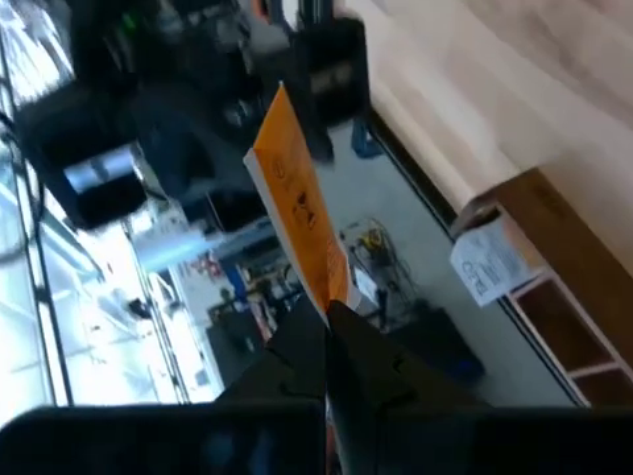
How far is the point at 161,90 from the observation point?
0.19 metres

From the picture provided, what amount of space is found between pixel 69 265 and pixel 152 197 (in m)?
4.30

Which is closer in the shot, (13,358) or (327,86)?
(327,86)

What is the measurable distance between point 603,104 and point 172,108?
28.2 cm

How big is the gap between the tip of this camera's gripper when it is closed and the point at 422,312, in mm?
2965

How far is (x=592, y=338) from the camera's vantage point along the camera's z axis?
387 millimetres

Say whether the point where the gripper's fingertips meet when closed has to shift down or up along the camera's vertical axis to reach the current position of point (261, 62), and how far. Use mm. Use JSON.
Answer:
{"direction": "up", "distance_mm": 112}

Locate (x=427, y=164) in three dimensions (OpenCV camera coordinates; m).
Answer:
(0.137, -0.091, 0.540)

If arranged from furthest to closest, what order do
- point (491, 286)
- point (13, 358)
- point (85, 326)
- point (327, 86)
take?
point (85, 326), point (13, 358), point (491, 286), point (327, 86)

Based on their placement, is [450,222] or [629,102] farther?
[450,222]

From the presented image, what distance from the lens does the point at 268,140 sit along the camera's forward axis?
0.282ft

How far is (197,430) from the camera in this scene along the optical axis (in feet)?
0.12

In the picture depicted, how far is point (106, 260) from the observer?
14.083 ft

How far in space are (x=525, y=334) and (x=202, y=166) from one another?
0.40 meters

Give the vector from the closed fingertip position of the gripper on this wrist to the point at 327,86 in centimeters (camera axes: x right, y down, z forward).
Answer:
(0.3, -10.9, 14.4)

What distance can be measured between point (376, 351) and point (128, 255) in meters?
4.79

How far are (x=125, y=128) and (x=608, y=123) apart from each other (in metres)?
0.31

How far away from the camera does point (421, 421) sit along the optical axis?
4.9cm

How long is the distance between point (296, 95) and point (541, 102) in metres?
0.23

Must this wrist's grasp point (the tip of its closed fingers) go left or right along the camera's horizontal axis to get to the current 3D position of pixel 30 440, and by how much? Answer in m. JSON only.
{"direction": "left", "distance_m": 0.027}

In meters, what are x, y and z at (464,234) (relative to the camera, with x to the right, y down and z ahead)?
(0.141, -0.003, 0.419)

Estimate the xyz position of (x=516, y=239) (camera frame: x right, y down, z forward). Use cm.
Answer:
(17.7, 0.2, 39.1)

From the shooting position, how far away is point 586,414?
3.8cm

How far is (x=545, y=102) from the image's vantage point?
1.120ft

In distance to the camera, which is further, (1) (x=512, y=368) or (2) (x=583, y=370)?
(1) (x=512, y=368)

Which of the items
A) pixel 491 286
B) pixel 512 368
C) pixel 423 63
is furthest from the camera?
pixel 512 368

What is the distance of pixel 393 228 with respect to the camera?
10.166 feet
